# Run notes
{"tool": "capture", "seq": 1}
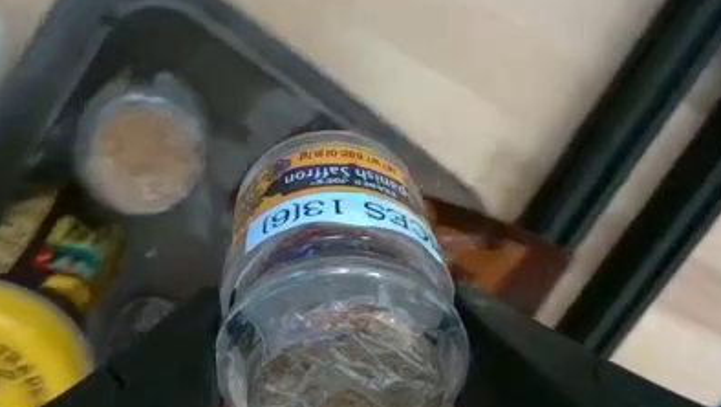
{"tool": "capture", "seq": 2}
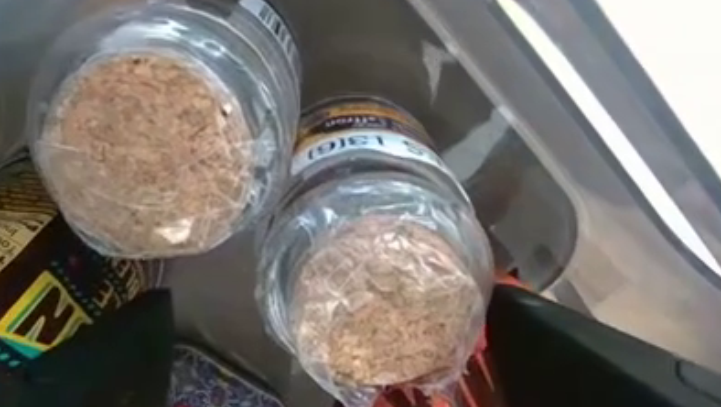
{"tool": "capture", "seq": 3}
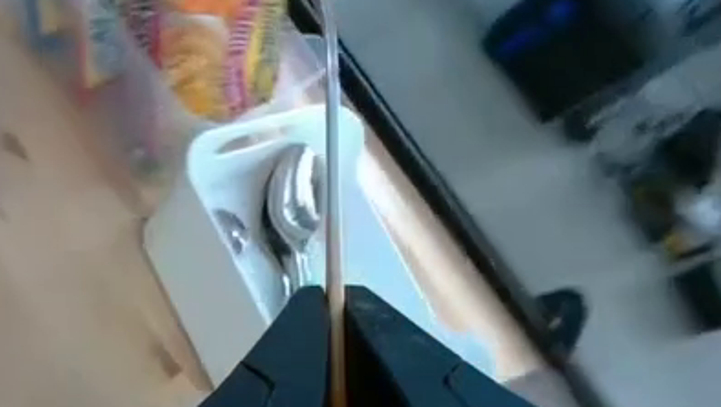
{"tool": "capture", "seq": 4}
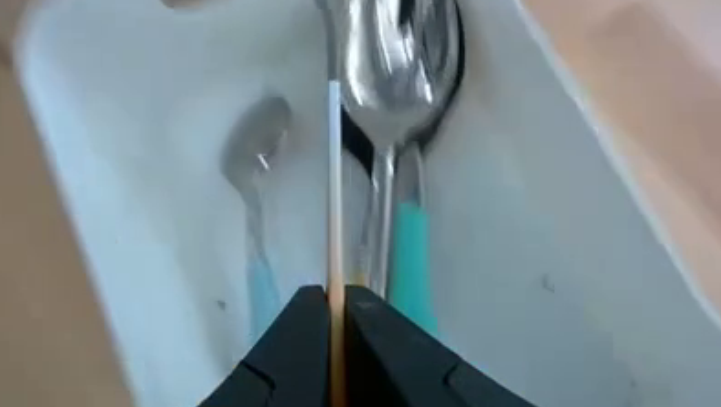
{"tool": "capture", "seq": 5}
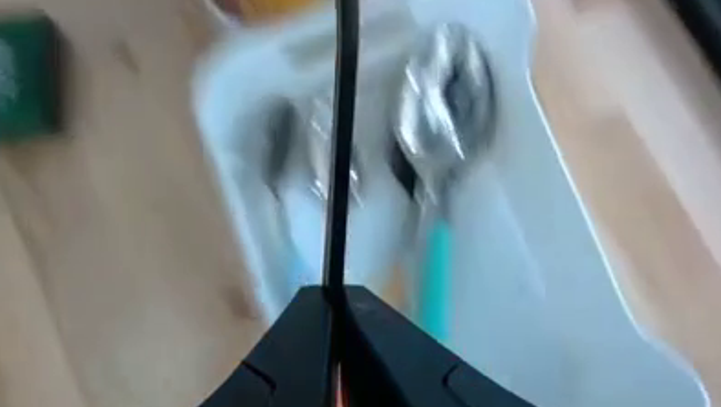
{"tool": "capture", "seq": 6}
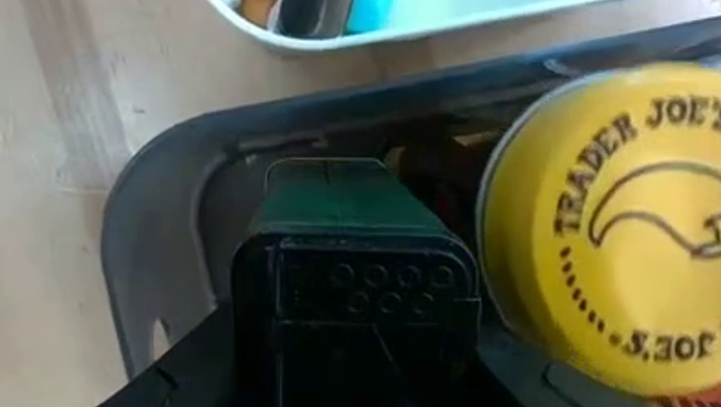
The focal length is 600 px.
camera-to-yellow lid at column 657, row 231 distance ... 0.097 metres
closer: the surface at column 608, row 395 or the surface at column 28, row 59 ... The surface at column 608, row 395
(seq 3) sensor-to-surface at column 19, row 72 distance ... 0.325 metres
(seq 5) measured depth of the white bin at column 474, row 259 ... 0.294 metres
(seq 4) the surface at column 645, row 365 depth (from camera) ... 0.203 metres
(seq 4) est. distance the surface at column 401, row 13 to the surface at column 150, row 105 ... 0.093 metres
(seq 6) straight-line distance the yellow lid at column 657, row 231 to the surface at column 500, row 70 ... 0.103 metres
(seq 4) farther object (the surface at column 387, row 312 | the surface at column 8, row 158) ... The surface at column 8, row 158
